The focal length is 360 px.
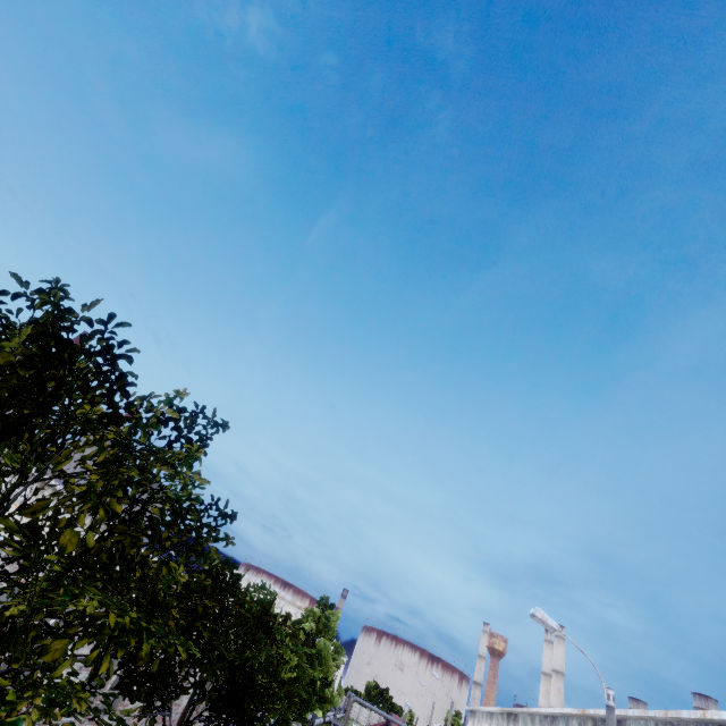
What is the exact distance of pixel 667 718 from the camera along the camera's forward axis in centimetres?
1426

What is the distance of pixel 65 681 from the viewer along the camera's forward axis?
11.7ft

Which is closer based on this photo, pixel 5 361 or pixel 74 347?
pixel 74 347

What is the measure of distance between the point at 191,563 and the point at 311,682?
18646 mm

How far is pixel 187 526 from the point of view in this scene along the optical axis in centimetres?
430

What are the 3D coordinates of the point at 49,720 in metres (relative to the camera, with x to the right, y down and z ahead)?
(-3.61, 4.12, 4.18)

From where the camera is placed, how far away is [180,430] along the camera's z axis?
600 cm

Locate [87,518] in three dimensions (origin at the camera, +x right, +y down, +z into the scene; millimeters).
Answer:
(-28371, 16086, 37438)

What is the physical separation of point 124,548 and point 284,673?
40.3ft

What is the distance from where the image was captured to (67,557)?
14.0 feet

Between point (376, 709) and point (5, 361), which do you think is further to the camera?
point (376, 709)

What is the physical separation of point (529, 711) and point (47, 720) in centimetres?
3575

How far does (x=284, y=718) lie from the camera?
1831cm

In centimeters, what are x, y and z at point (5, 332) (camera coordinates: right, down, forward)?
(-474, -40, 480)

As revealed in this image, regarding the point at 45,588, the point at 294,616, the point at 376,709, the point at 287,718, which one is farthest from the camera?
the point at 376,709

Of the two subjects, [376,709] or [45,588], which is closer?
[45,588]

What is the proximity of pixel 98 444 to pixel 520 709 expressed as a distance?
39.6m

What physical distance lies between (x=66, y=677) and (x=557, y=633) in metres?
103

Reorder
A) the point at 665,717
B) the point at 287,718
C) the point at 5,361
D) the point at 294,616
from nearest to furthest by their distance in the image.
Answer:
the point at 5,361, the point at 665,717, the point at 287,718, the point at 294,616

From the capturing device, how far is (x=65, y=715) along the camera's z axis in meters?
3.95

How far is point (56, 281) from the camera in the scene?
5.00 metres

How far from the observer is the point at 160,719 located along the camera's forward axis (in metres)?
19.0

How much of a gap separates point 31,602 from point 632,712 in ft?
78.3
